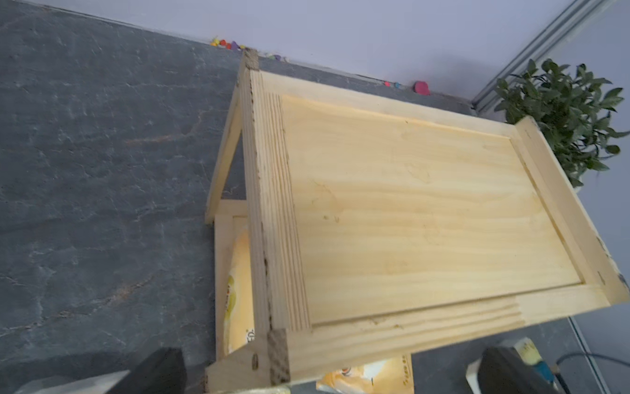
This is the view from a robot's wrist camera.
Query: The wooden shelf at (x=407, y=211) and point (x=37, y=48): distance (centimetres)? Format: JSON
Result: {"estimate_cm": 47.8}
Query: The wooden shelf at (x=407, y=211) nearer to the lens than point (x=131, y=98)? Format: JSON
Result: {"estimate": true}
Query: Estimate the camera's range to point (x=293, y=323). Answer in centimetres. Format: JSON
Result: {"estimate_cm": 14.8}
Query: Tell me: point (x=357, y=70) or point (x=565, y=204), which is nearer the camera? Format: JSON
Result: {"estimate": "point (x=565, y=204)"}
